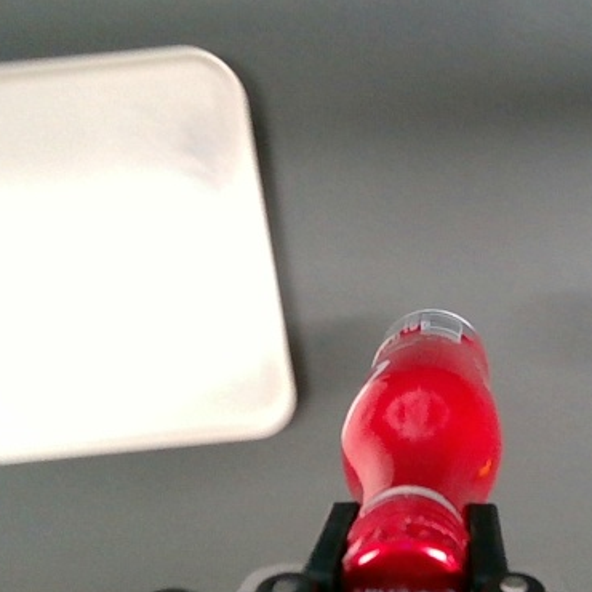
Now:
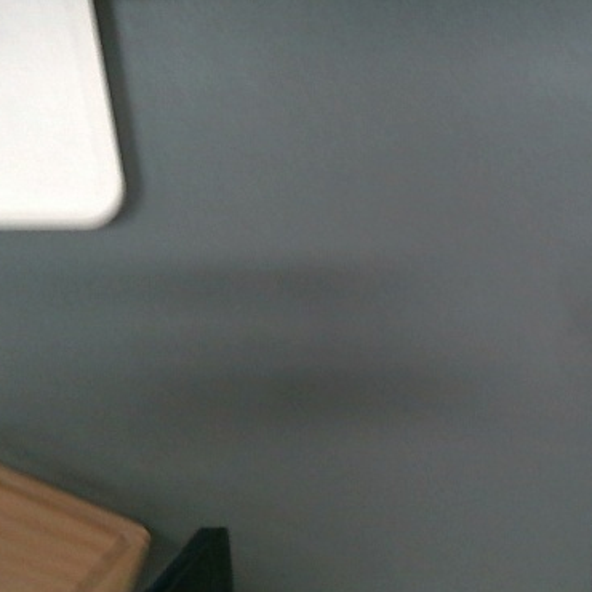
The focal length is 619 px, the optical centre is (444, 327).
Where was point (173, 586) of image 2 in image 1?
on the gripper
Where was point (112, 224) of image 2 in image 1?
[280, 430]
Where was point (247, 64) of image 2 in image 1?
[416, 271]
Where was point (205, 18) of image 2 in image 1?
[375, 233]
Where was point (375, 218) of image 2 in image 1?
[542, 398]
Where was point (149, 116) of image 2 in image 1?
[318, 325]
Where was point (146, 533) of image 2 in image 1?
out of view
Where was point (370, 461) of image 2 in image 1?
out of view
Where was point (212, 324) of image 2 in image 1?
hidden
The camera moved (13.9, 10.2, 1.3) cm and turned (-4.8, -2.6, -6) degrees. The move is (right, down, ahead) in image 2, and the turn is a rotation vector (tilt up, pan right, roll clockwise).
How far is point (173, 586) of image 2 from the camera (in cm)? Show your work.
In image 1: it moves with the camera, so can't triangulate
Depth ≈ 11.2 cm
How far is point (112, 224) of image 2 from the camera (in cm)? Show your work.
In image 1: (280, 430)
Lens distortion: small
With the camera's turn undone = (280, 430) rotated by (4.8, 2.6, 6) degrees = (304, 361)
Disparity in x = 304 - 112 = 192 px
Pixels from centre = 304 - 444 = -140 px
Depth = (focal length · move right - pixels from centre · move ahead) / disparity = (619 · 13.9 - (-140) · 1.3) / 192 = (8604.1 - (-182)) / 192 = 8786.1 / 192 = 45.8 cm
